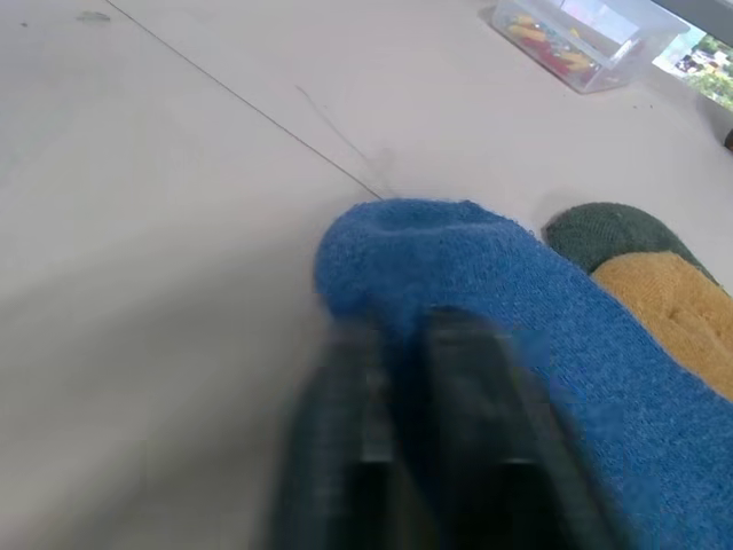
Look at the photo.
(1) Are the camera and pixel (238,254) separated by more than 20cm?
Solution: no
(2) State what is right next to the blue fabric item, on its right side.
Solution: A piece of dark green and tan fabric is next to it.
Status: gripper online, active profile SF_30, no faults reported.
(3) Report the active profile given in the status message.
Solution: SF_30
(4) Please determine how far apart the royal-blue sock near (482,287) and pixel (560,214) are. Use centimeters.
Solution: 10.0cm
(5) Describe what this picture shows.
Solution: A dark, blurry gripper is over a blue fabric item that looks like a sock on a pale surface, with green and tan fabric beside it and a clear plastic container further back.
